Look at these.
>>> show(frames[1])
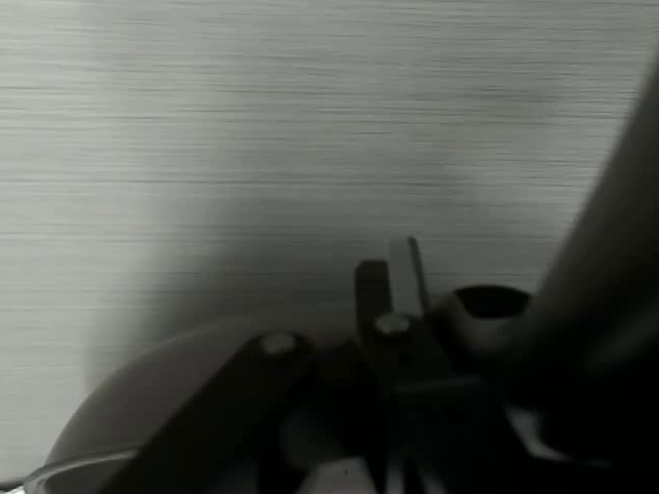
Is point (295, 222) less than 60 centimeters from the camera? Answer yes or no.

yes

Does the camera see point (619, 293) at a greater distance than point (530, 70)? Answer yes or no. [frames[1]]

no

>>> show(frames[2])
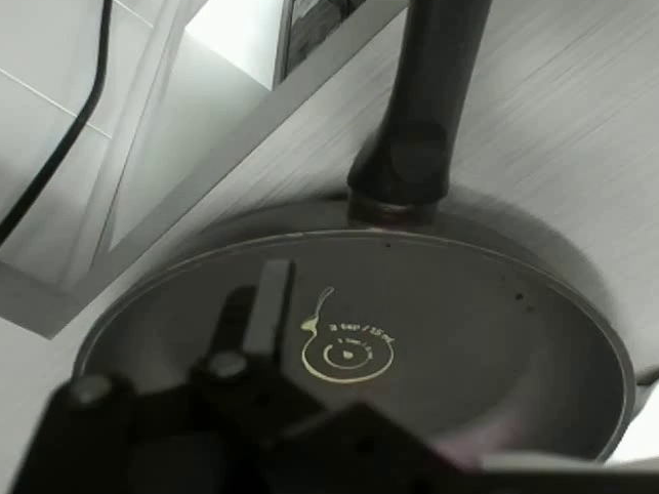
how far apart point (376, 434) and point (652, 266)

about 36.5 centimeters

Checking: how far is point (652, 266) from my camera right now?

about 41.5 centimeters

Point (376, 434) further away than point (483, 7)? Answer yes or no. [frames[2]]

no

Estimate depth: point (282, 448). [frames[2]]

about 9.6 centimeters

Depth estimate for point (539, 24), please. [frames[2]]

about 31.2 centimeters

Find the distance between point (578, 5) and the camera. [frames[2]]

about 30.5 centimeters

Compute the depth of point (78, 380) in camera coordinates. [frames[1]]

about 41.0 centimeters

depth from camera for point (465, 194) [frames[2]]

about 38.3 centimeters

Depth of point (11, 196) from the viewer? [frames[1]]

about 34.6 centimeters

